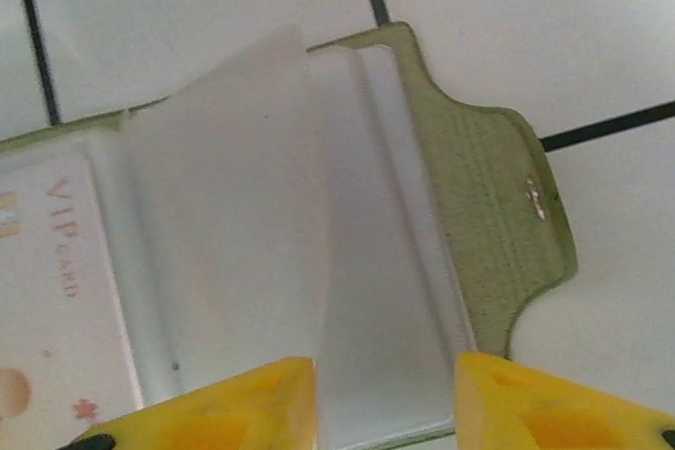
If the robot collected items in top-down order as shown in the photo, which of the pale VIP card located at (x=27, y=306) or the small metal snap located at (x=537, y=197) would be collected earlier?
The small metal snap.
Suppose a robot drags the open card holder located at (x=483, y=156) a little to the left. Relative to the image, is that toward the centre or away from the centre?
Toward the centre.
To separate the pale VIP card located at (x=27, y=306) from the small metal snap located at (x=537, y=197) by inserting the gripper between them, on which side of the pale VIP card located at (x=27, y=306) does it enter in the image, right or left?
Right.
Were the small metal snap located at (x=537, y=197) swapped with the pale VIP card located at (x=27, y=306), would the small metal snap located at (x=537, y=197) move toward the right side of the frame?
No.
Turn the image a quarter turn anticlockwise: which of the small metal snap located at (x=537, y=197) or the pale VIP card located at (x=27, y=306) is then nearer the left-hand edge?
The small metal snap.
